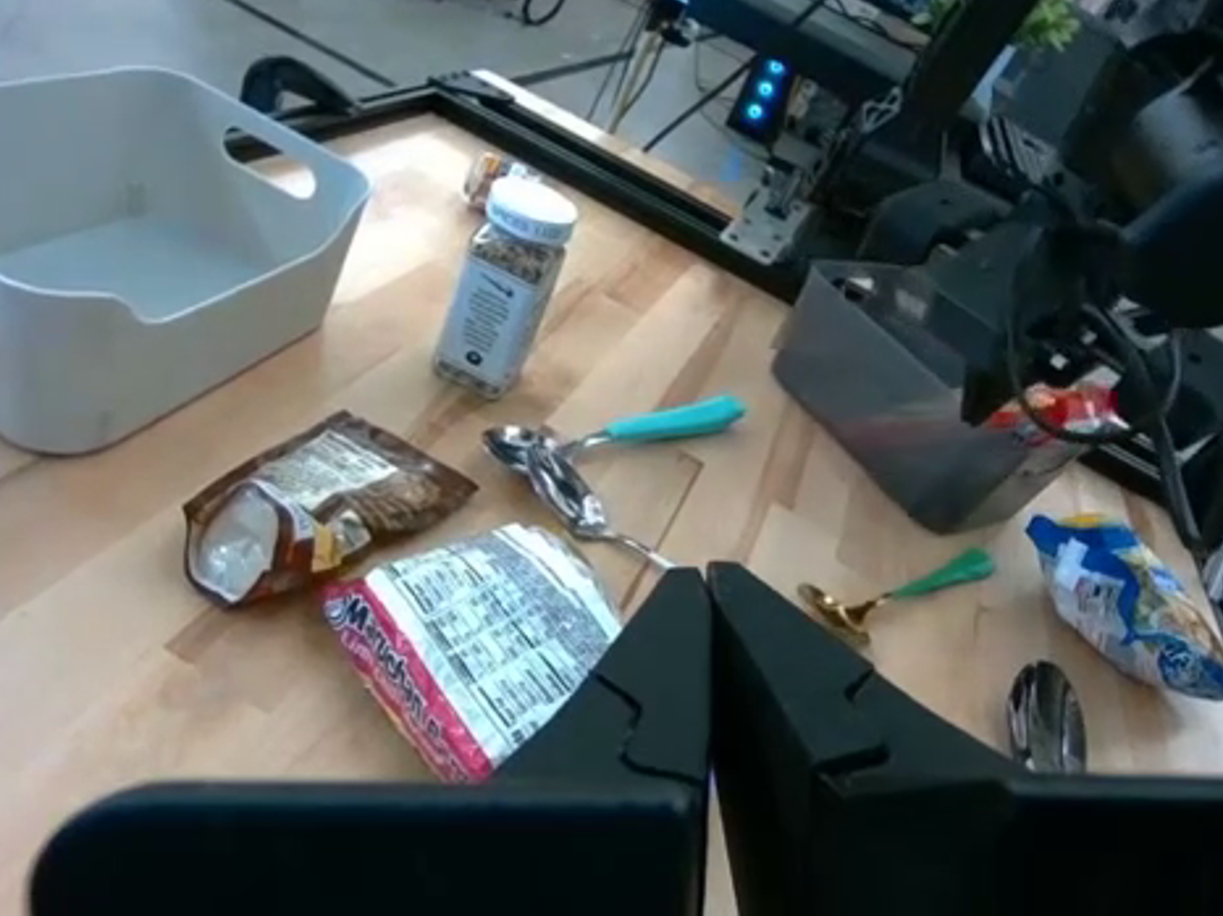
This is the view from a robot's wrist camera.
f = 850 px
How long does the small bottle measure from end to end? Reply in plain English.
Physically, the small bottle is about 112 mm in length.
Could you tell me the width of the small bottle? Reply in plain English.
In reality, the small bottle is 44 mm wide.
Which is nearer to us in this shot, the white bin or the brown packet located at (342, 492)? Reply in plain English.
Comparing the white bin with the brown packet located at (342, 492), the nearer to the camera is the brown packet.
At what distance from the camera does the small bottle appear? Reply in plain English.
From the lens, the small bottle is about 411 mm away.
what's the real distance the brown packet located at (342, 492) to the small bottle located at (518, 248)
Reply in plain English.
A string stretched from the brown packet located at (342, 492) to the small bottle located at (518, 248) would measure 145 mm.
